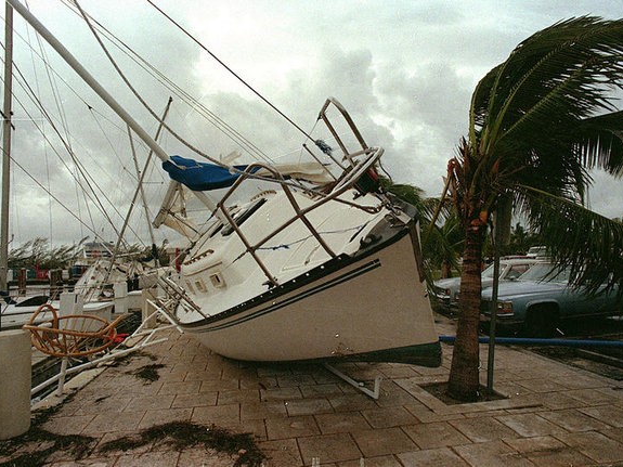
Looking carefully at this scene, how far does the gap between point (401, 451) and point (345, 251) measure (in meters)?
1.80

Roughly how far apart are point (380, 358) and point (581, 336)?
628cm

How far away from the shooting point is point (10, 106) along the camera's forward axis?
10459 millimetres

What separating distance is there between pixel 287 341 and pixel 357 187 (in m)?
1.89

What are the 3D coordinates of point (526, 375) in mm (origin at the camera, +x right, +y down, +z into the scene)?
(3066, 2029, 5768)

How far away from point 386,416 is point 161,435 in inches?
87.4

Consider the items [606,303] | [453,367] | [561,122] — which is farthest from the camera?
[606,303]

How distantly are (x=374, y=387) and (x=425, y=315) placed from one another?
61.6 inches

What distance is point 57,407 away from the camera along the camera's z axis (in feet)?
15.6

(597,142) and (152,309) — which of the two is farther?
(152,309)

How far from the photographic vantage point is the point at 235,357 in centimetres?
579

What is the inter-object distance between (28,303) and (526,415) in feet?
48.2

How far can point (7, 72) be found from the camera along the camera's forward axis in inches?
414

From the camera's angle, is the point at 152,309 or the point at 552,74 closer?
the point at 552,74

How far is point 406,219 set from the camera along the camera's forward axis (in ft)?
12.0

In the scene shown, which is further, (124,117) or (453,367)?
(124,117)

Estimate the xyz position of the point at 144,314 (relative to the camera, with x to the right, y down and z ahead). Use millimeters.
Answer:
(-4405, 2151, 11012)

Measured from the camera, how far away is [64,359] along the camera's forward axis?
198 inches

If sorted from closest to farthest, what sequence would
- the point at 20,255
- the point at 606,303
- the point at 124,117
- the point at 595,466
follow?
the point at 595,466 < the point at 124,117 < the point at 606,303 < the point at 20,255

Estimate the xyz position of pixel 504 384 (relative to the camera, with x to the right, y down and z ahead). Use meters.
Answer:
(2.57, 2.00, 5.38)

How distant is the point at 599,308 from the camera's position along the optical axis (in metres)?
8.05

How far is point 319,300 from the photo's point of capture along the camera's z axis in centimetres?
398

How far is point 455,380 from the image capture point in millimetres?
4855
